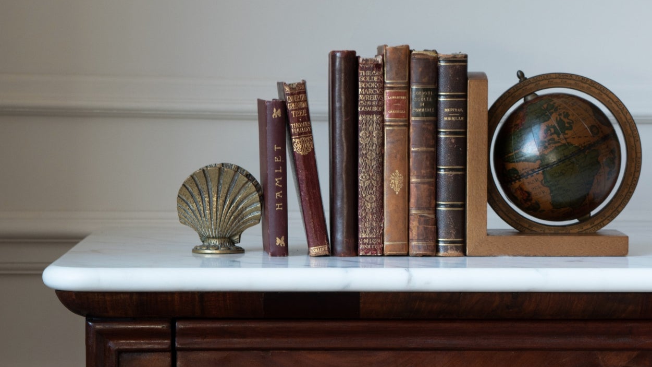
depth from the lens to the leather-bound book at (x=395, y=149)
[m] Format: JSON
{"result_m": 1.30}
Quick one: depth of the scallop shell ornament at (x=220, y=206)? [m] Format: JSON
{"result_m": 1.30}
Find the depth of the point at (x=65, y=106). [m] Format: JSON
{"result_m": 1.60}
